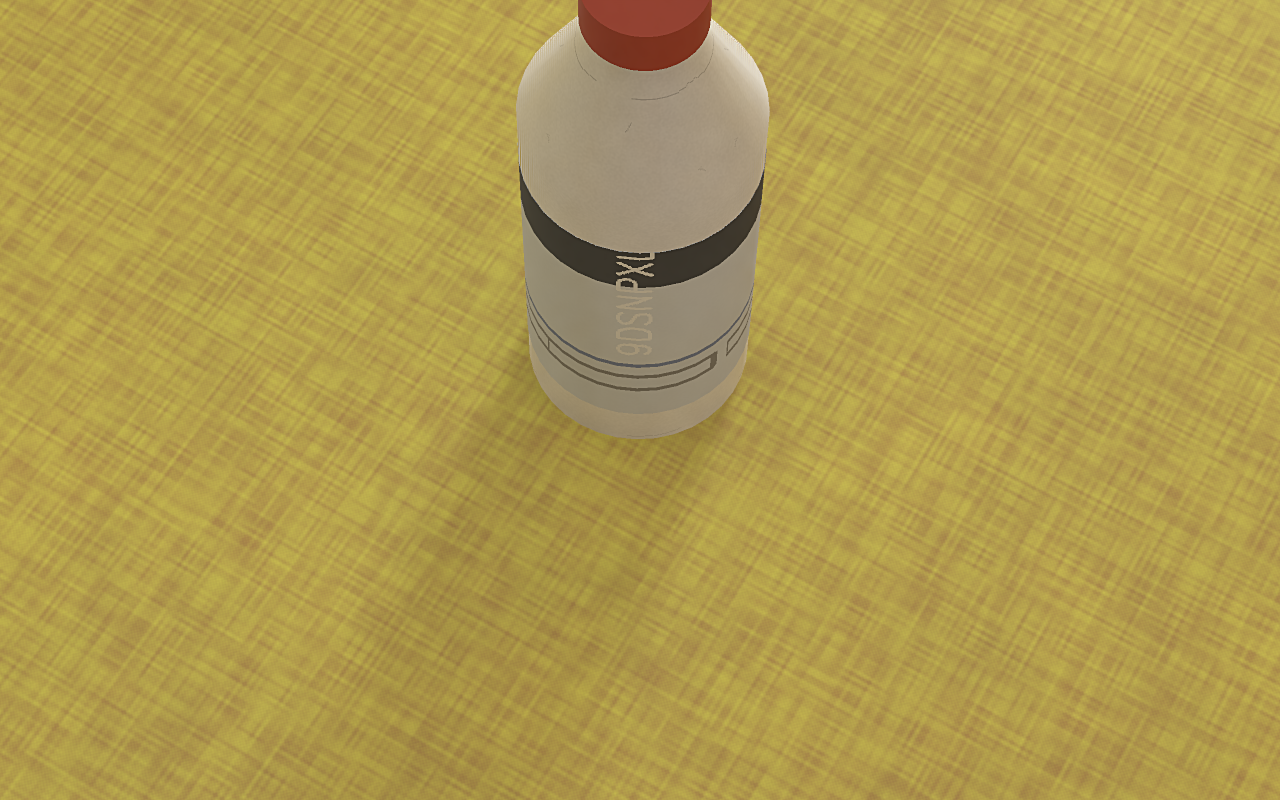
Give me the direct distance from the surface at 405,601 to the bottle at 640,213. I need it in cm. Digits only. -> 13.9
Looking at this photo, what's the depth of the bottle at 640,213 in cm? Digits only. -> 62.3
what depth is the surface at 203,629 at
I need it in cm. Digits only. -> 69.8
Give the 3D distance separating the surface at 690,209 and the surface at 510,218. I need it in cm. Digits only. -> 14.1
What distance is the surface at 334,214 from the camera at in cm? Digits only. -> 75.7
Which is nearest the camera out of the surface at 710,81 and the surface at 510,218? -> surface at 710,81
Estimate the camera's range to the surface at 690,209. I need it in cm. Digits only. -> 62.5
